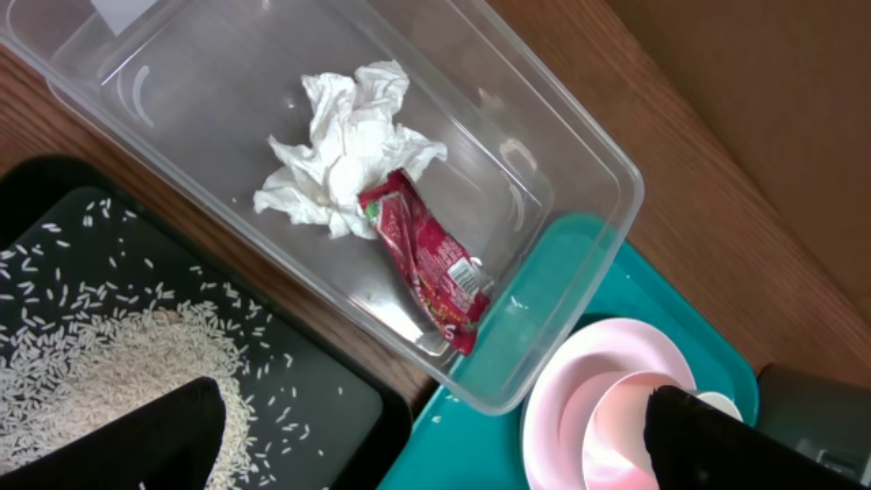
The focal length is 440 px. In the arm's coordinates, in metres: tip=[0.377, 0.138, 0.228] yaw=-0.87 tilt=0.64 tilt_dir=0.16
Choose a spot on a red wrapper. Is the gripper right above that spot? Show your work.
Red wrapper: pixel (440, 272)
Where the gripper would land: (316, 318)
Error right in the picture ≈ 0.082 m
Error up in the picture ≈ 0.033 m
Picture right, in the arm's axes = (cos(yaw), sin(yaw)) = (cos(-0.87), sin(-0.87)) = (0.645, -0.764)
Picture up, in the arm's axes = (-sin(yaw), cos(yaw)) = (0.764, 0.645)
Move = error right × picture right + error up × picture up = 0.082 × (0.645, -0.764) + 0.033 × (0.764, 0.645) = (0.078, -0.041) m
New position = tip + move = (0.377, 0.138) + (0.078, -0.041) = (0.455, 0.097) m
Length of the move = √(0.078² + (-0.041)²) = 0.088 m
Lined up (within 0.02 m)? 0.088 ≥ 0.02, so no
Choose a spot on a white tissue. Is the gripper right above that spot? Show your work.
White tissue: pixel (361, 149)
Where the gripper would land: (316, 318)
Error right in the picture ≈ 0.018 m
Error up in the picture ≈ 0.109 m
Picture right, in the arm's axes = (cos(yaw), sin(yaw)) = (cos(-0.87), sin(-0.87)) = (0.645, -0.764)
Picture up, in the arm's axes = (-sin(yaw), cos(yaw)) = (0.764, 0.645)
Move = error right × picture right + error up × picture up = 0.018 × (0.645, -0.764) + 0.109 × (0.764, 0.645) = (0.095, 0.057) m
New position = tip + move = (0.377, 0.138) + (0.095, 0.057) = (0.472, 0.195) m
Length of the move = √(0.095² + 0.057²) = 0.111 m
Lined up (within 0.02 m)? 0.111 ≥ 0.02, so no
